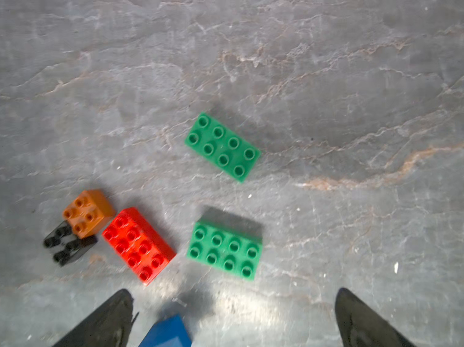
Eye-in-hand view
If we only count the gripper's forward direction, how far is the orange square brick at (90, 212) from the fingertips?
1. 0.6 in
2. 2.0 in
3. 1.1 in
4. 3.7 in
4
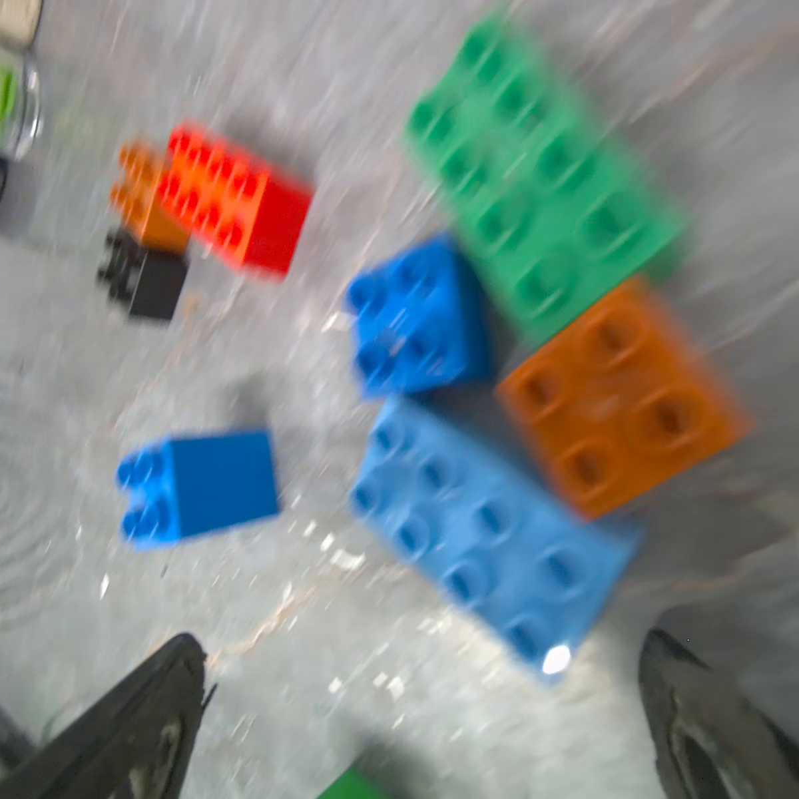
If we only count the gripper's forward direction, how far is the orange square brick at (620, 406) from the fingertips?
0.4 in
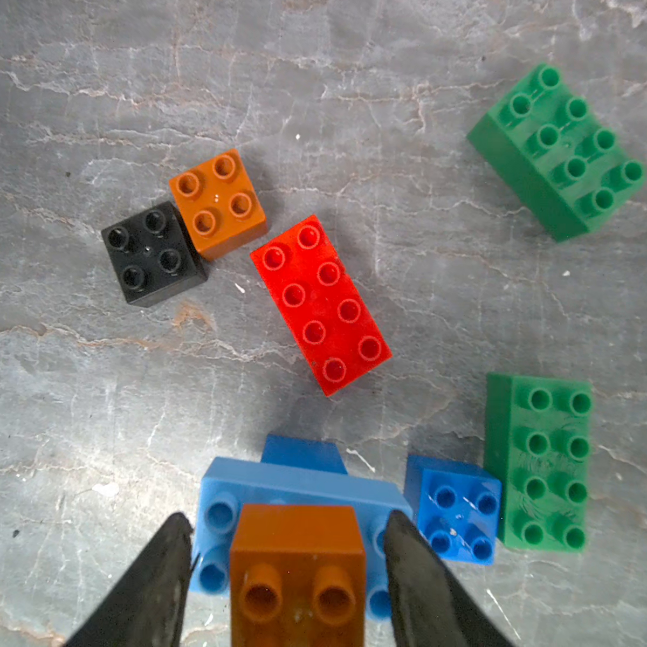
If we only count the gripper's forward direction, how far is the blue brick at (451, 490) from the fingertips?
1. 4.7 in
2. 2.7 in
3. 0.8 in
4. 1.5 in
4
